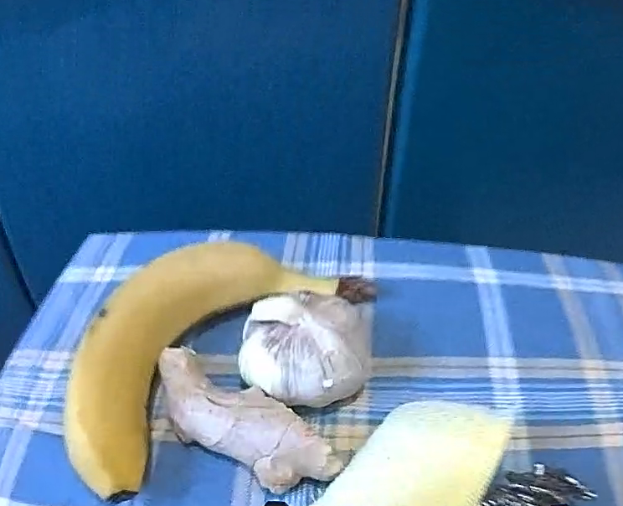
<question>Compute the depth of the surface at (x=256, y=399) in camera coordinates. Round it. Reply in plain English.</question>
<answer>The camera is 0.19 m from the surface at (x=256, y=399).</answer>
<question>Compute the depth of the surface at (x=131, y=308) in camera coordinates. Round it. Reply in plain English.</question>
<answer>The camera is 0.22 m from the surface at (x=131, y=308).</answer>
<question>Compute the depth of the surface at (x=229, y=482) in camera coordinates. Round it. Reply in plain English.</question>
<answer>The camera is 0.18 m from the surface at (x=229, y=482).</answer>
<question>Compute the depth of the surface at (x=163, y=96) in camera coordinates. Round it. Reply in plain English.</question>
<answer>The camera is 0.41 m from the surface at (x=163, y=96).</answer>
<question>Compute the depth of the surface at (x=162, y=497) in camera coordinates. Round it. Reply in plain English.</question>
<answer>The camera is 0.18 m from the surface at (x=162, y=497).</answer>
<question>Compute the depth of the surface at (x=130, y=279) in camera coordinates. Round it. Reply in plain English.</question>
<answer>The camera is 0.23 m from the surface at (x=130, y=279).</answer>
